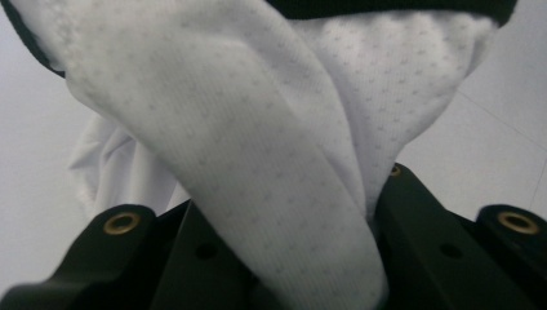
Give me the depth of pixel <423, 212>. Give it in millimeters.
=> Roughly 67 millimeters
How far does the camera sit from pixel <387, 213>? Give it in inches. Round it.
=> Roughly 3 inches
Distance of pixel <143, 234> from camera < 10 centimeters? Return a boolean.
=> True
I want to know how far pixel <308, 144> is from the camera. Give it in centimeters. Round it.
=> Roughly 6 centimeters
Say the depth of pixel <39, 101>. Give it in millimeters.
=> Roughly 152 millimeters
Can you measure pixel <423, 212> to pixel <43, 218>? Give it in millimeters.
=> Roughly 169 millimeters
